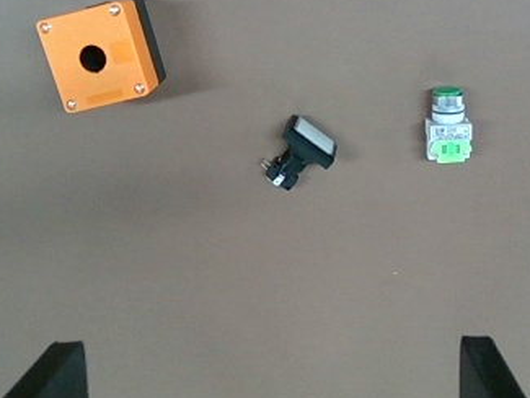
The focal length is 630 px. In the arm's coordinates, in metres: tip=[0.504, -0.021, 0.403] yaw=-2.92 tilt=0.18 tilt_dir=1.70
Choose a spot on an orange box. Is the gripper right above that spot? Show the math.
Orange box: at (101, 48)
Going straight down, the gripper lands at: (313, 60)
Offset right in the picture ≈ -0.166 m
Offset up in the picture ≈ 0.025 m
Picture right, in the arm's axes = (cos(yaw), sin(yaw)) = (cos(-2.92), sin(-2.92)) = (-0.976, -0.220)
Picture up, in the arm's axes = (-sin(yaw), cos(yaw)) = (0.220, -0.976)
Move = offset right × picture right + offset up × picture up = -0.166 × (-0.976, -0.220) + 0.025 × (0.220, -0.976) = (0.168, 0.012) m
Target = tip + move = (0.504, -0.021) + (0.168, 0.012) = (0.672, -0.009) m
Distance to move = √(0.168² + 0.012²) = 0.168 m
Lined up (within 0.02 m)? 0.168 ≥ 0.02, so no
